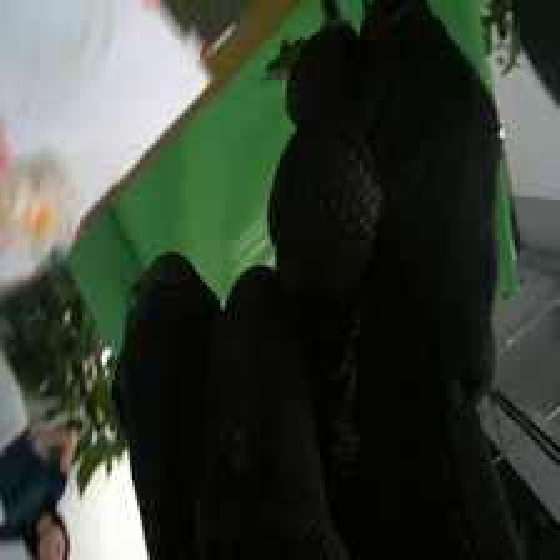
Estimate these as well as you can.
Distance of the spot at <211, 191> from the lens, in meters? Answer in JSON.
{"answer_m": 1.35}

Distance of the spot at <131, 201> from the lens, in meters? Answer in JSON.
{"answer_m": 1.32}

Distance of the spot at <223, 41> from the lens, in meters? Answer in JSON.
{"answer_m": 0.32}

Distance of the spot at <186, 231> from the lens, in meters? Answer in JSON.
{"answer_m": 1.38}

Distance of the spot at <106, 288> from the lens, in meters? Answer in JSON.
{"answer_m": 1.31}

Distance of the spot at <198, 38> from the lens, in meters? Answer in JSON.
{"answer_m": 0.27}

